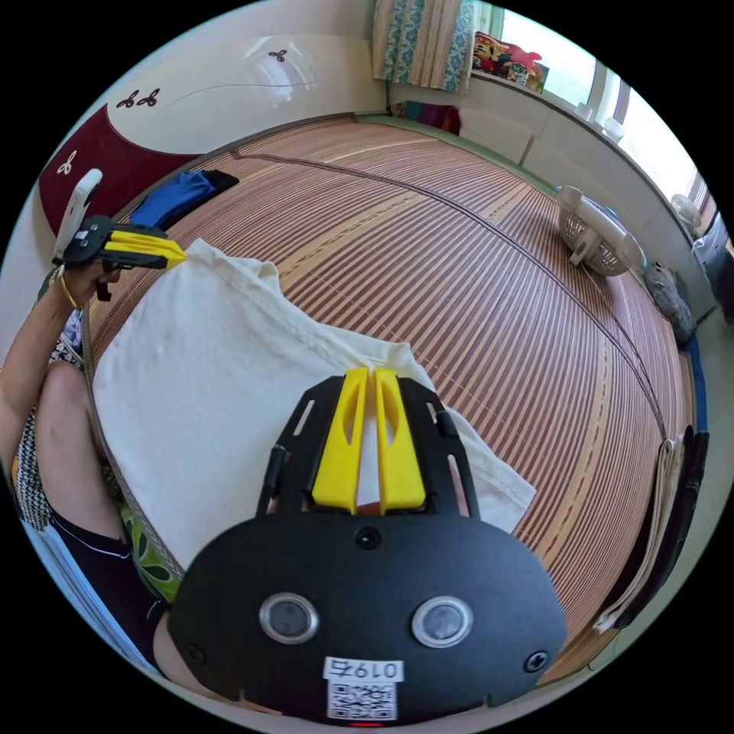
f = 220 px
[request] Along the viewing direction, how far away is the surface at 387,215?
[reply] Approximately 0.415 m
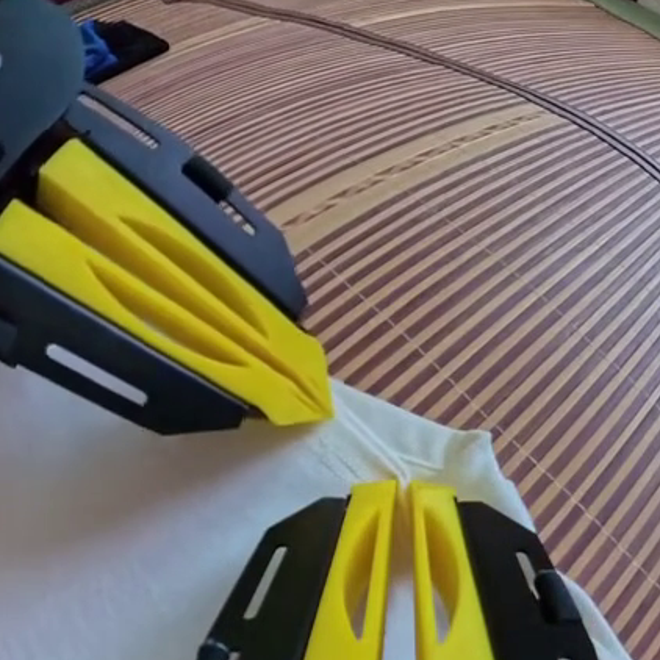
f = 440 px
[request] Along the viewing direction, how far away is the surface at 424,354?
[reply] Approximately 0.314 m
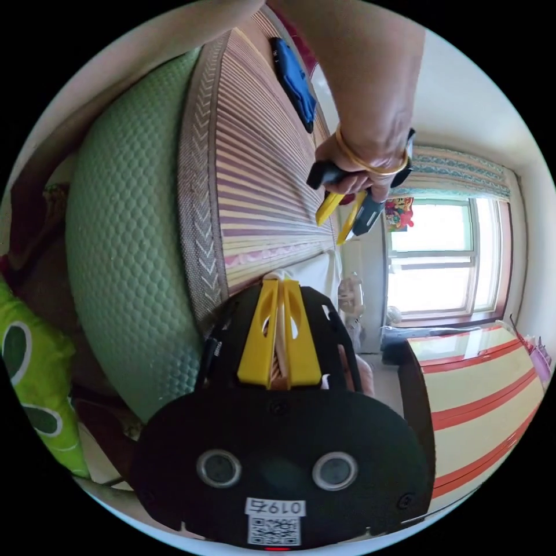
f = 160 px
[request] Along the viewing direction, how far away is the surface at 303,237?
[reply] Approximately 0.400 m
